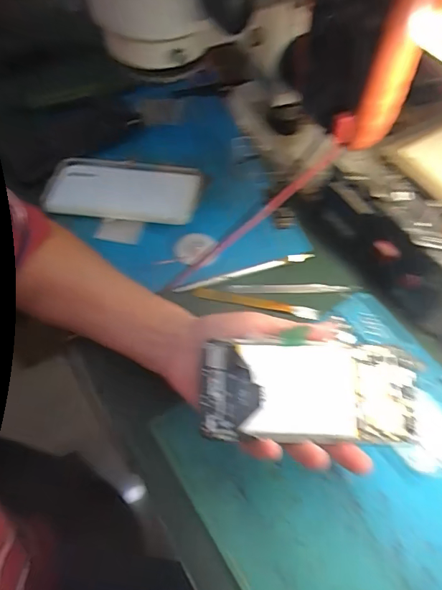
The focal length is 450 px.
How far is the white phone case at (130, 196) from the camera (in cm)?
50.3
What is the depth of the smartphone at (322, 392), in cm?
32.2
